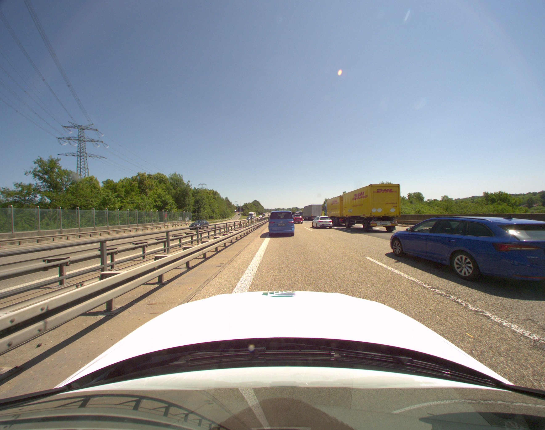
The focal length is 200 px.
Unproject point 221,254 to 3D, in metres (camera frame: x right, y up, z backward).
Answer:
(-2.11, -1.55, -7.90)

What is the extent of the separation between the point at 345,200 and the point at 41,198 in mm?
54065

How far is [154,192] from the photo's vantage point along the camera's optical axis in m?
55.1

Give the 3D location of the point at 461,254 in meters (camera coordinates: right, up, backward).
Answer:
(4.42, -0.97, -4.89)

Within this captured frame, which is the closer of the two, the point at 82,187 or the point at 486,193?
the point at 82,187

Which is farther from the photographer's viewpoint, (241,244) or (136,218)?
(136,218)

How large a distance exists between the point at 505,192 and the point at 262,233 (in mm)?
97391

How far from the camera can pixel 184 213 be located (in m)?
52.2

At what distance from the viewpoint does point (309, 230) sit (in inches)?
819

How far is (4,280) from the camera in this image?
150 inches

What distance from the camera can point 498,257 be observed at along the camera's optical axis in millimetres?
4009

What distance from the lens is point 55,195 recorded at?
39663 mm

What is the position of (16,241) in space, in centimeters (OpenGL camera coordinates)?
(-2253, -242, -1770)

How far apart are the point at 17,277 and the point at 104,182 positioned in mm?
74753

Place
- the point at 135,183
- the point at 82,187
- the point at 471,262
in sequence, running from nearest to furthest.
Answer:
the point at 471,262 → the point at 82,187 → the point at 135,183

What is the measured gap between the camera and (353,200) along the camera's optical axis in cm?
2097

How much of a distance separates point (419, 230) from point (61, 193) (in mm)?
61877

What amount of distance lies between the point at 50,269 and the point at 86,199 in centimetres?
5617

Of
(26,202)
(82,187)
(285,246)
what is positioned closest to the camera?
(285,246)

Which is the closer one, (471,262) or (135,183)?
(471,262)

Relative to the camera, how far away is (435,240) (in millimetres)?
5583

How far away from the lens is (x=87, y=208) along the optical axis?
4819 centimetres

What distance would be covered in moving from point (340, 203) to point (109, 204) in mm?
42542
